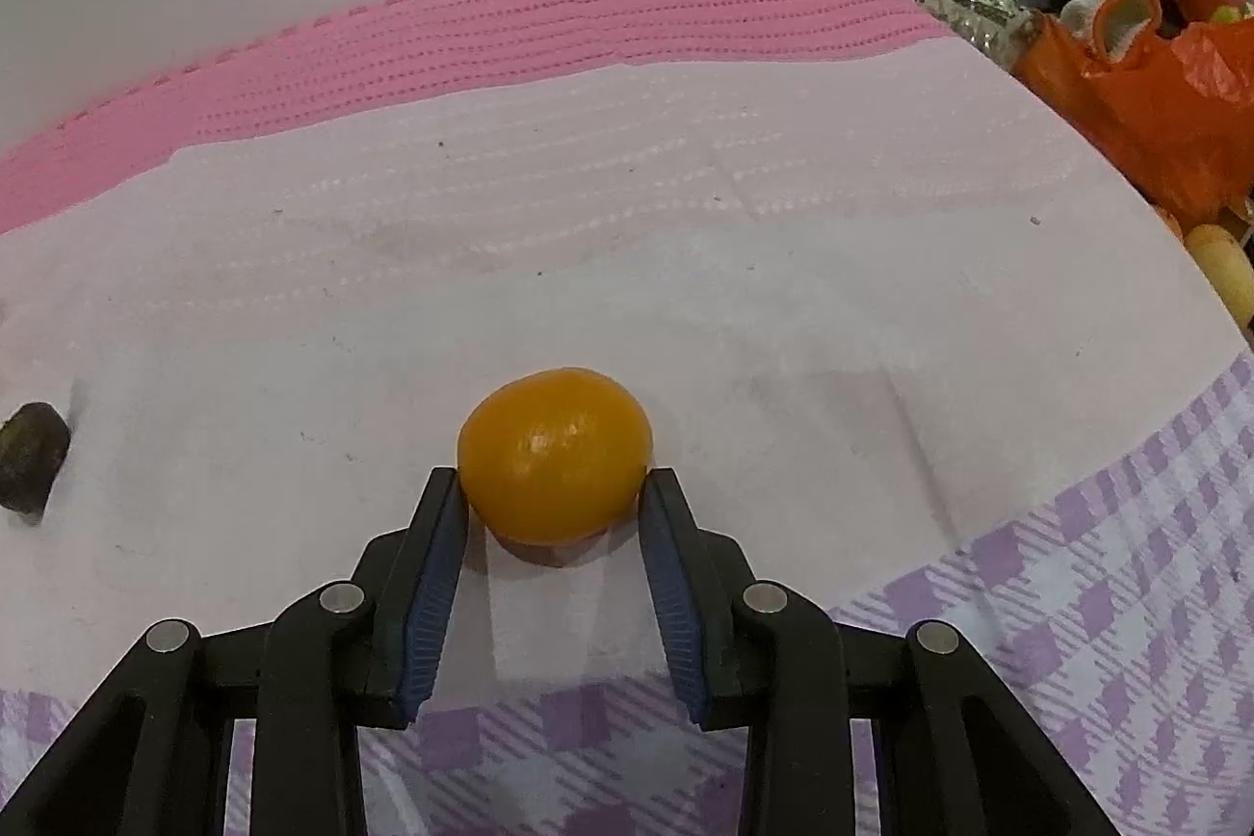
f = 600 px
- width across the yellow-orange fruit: 0.038m
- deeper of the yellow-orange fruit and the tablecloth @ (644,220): the tablecloth
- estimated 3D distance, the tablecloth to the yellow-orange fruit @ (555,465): 0.107m
